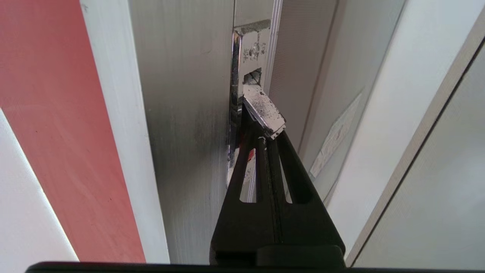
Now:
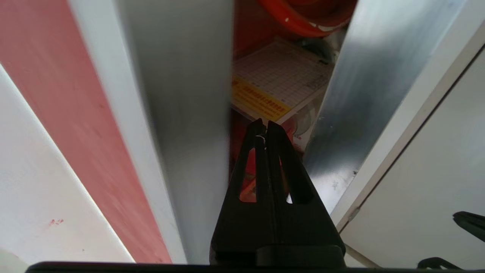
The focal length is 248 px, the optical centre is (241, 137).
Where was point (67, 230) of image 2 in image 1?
out of view
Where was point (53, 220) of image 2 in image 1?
out of view
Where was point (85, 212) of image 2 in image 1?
out of view
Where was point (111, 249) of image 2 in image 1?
out of view
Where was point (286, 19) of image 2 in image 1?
hidden
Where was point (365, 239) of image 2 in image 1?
out of view
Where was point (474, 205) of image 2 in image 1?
out of view
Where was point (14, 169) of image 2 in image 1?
out of view
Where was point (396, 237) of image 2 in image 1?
out of view
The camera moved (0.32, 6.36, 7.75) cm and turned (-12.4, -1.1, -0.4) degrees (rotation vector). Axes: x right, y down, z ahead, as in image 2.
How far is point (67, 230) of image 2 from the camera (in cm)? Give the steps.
Match in image 1: out of view, so can't triangulate
Estimated depth ≈ 31.8 cm
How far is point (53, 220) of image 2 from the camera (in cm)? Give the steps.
Match in image 1: out of view, so can't triangulate
Estimated depth ≈ 29.6 cm
